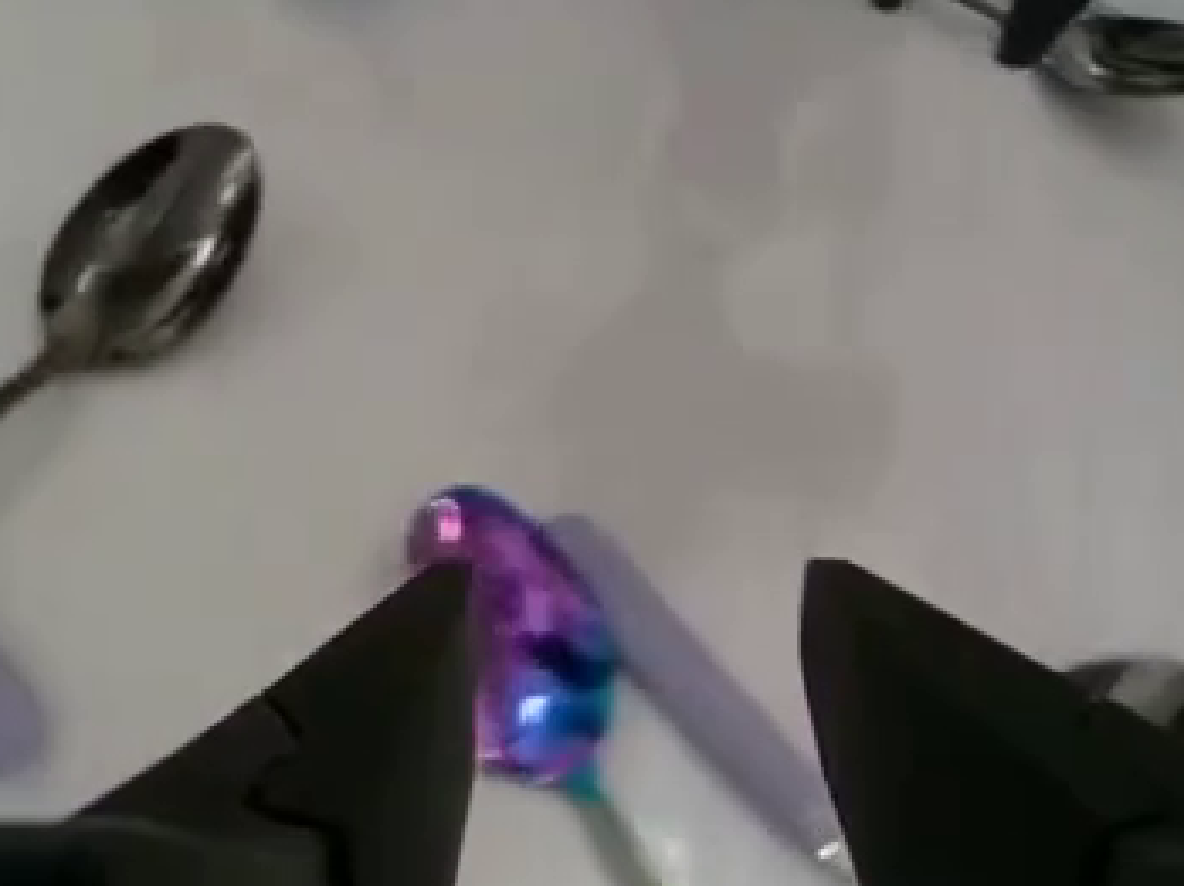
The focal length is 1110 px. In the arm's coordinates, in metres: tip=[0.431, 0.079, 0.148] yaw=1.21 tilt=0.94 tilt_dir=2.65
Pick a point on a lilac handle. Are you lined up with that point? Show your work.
Lilac handle: pixel (703, 700)
Spot straight below the gripper: (473, 879)
Offset right in the picture ≈ 0.051 m
Offset up in the picture ≈ 0.041 m
Picture right, in the arm's axes = (cos(yaw), sin(yaw)) = (cos(1.21), sin(1.21)) = (0.353, 0.936)
Picture up, in the arm's axes = (-sin(yaw), cos(yaw)) = (-0.936, 0.353)
Move = offset right · picture right + offset up · picture up = 0.051 · (0.353, 0.936) + 0.041 · (-0.936, 0.353) = (-0.020, 0.062) m
Target = tip + move = (0.431, 0.079) + (-0.020, 0.062) = (0.411, 0.141) m
Length of the move = √((-0.020)² + 0.062²) = 0.065 m
Lined up (within 0.02 m)? 0.065 ≥ 0.02, so no
